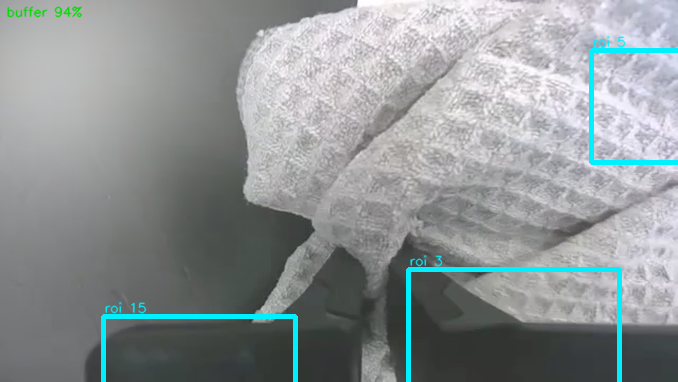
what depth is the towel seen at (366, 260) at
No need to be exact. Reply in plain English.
9 cm.
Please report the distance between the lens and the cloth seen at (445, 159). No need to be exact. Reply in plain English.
It's 8 cm away.
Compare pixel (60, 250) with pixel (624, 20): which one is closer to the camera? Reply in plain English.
Pixel (624, 20) is closer.
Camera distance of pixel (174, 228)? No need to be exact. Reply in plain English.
Approximately 11 cm.
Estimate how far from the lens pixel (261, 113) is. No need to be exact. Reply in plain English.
Approximately 9 cm.
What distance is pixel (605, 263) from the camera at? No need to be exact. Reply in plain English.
That's 10 cm.
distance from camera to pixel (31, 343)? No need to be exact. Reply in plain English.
Pixel (31, 343) sits about 11 cm away.
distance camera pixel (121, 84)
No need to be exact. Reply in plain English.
10 cm, roughly.
